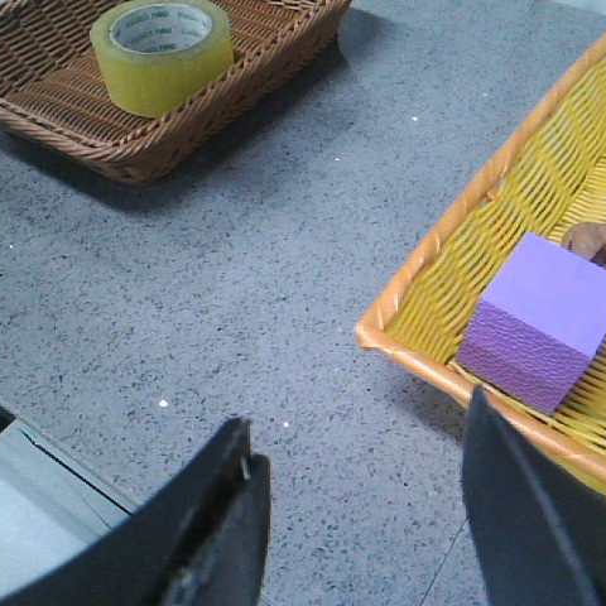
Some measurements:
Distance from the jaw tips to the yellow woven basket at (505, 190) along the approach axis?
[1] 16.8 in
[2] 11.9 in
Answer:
[2] 11.9 in
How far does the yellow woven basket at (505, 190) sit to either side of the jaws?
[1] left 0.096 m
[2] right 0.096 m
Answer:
[2] right 0.096 m
